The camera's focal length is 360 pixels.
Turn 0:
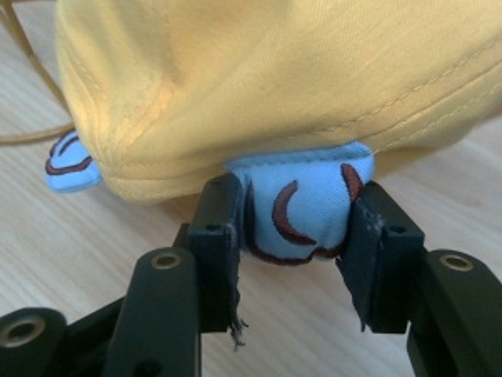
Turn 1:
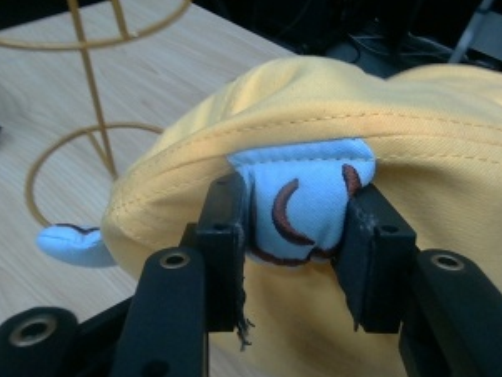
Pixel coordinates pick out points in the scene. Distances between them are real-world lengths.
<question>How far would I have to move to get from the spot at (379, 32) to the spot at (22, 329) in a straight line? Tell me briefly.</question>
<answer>Just about 223.1 cm.</answer>
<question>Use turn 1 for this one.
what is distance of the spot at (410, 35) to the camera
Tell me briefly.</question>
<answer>Its depth is about 196.0 cm.</answer>
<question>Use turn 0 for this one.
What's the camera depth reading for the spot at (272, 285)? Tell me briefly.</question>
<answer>19.2 cm from the camera.</answer>
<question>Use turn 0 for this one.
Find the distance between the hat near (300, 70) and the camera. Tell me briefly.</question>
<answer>It's roughly 9.4 cm from the lens.</answer>
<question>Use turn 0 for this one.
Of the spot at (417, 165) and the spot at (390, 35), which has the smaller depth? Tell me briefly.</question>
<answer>The spot at (390, 35) sits closer.</answer>
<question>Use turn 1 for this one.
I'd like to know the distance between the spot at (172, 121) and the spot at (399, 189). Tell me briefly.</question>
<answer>About 36.4 cm.</answer>
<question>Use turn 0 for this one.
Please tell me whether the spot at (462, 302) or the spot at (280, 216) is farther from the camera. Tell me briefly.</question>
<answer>The more distant is the spot at (280, 216).</answer>
